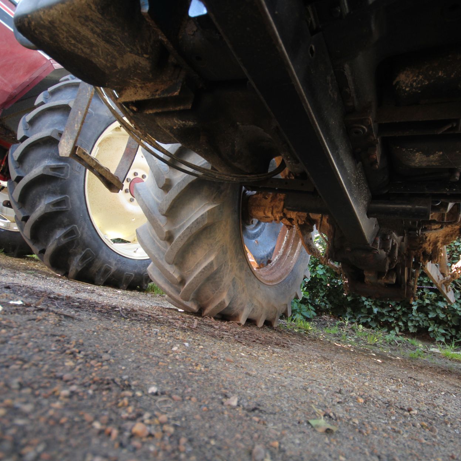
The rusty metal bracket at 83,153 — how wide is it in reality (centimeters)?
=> About 29.0 centimeters across.
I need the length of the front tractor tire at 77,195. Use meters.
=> I'd guess 1.452 meters.
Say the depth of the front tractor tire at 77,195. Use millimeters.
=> The front tractor tire at 77,195 sits about 3093 millimeters away.
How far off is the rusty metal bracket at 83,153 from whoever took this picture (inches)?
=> 70.1 inches from the camera.
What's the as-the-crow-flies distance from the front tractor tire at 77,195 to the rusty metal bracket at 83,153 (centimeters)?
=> The distance is about 144.2 centimeters.
